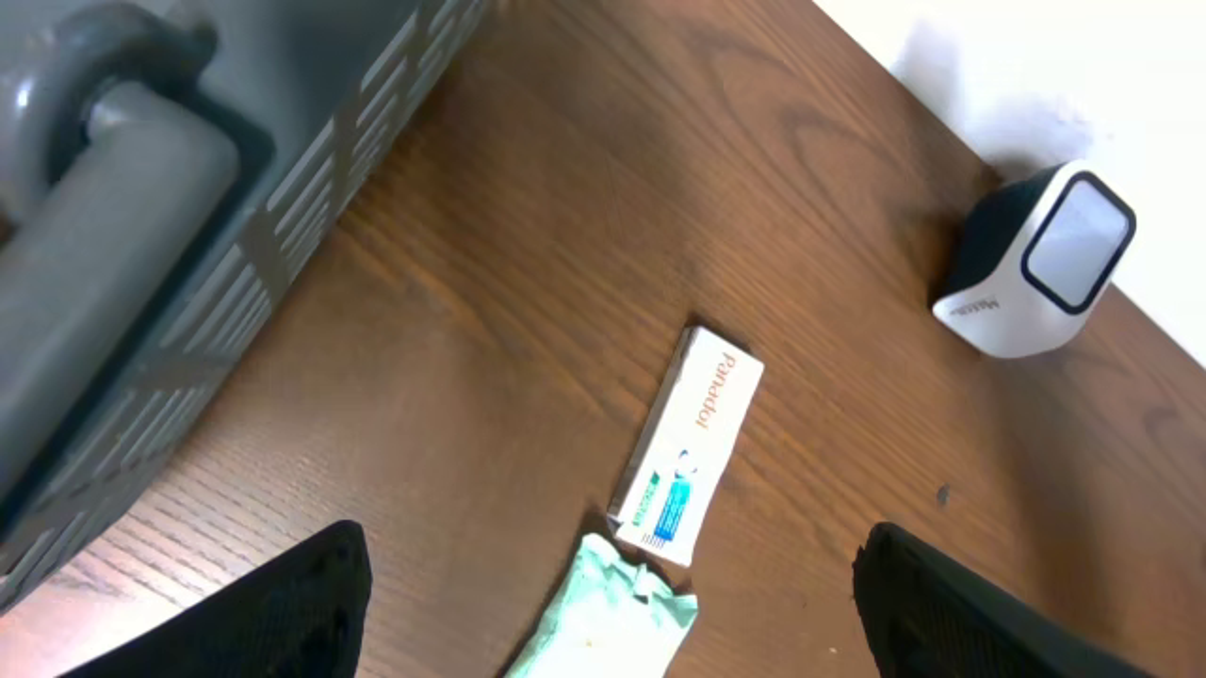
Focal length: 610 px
Q1. What is the maximum extent of the package at (698,415) in centimetres?
A1. I make the package at (698,415) about 12.8 centimeters.

Q2. Can you tell how far the package at (698,415) is from the camera in centimetres?
A2. Approximately 35.6 centimeters.

